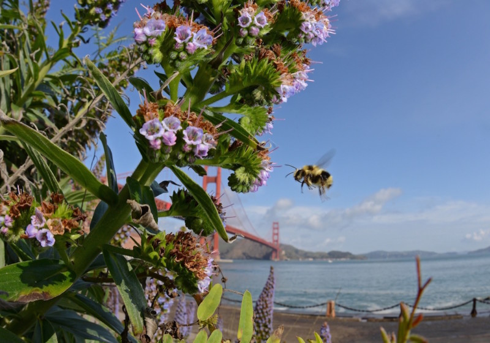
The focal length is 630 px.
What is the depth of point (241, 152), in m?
0.350
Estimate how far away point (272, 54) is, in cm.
35.0
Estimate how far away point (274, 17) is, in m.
0.361
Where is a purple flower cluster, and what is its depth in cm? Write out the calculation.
Pixel: (170, 136)
Endpoints: (139, 128), (215, 146)
Apparent size = sqrt((215 - 139)**2 + (146 - 128)**2) = 78 px
Physical size ~ 3.8 cm
Depth = focal length * physical size / apparent size = 630 * 3.8 / 78 = 30.7 cm
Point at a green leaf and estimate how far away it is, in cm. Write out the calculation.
Pixel: (127, 288)
Endpoints: (106, 250), (142, 331)
Apparent size = sqrt((142 - 106)**2 + (331 - 250)**2) = 89 px
Physical size ~ 4.5 cm
Depth = focal length * physical size / apparent size = 630 * 4.5 / 89 = 31.9 cm
